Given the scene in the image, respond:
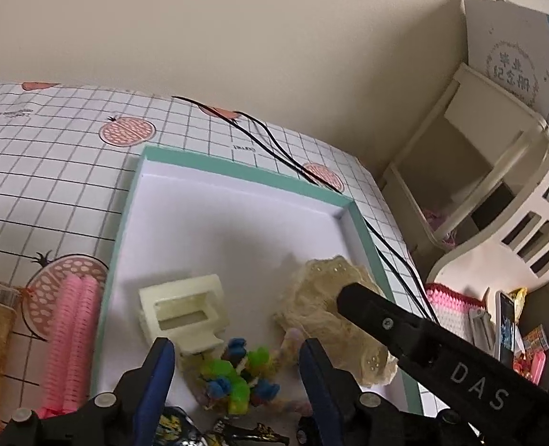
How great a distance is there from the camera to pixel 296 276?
0.23 meters

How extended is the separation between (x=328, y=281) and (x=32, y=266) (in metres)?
0.23

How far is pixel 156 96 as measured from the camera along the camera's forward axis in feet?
1.23

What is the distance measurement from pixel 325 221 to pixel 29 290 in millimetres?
290

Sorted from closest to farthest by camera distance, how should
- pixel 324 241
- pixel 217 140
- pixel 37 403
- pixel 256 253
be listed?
pixel 37 403 → pixel 256 253 → pixel 324 241 → pixel 217 140

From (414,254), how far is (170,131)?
41.7cm

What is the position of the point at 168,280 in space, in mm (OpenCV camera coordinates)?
(-74, 39, 191)

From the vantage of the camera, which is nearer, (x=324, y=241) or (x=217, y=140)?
(x=324, y=241)

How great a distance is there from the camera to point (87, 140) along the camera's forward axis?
260 mm

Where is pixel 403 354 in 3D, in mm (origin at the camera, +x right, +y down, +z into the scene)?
(55, 51, 103)

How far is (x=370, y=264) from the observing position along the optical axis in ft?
0.92

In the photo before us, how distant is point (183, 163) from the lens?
26.0 cm

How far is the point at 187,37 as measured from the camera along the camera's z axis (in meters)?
0.36

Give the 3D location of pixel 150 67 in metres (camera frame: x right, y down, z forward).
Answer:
(-0.181, -0.253, 0.382)

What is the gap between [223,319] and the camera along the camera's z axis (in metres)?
0.16

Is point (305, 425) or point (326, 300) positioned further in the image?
point (326, 300)

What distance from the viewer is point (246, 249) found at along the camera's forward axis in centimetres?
24.4

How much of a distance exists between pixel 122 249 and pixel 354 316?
162mm

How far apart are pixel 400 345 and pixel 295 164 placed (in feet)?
1.02

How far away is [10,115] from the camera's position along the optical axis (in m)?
0.24

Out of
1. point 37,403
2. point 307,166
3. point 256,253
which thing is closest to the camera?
point 37,403

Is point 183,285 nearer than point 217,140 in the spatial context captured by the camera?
Yes

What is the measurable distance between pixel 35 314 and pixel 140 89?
15.32 inches
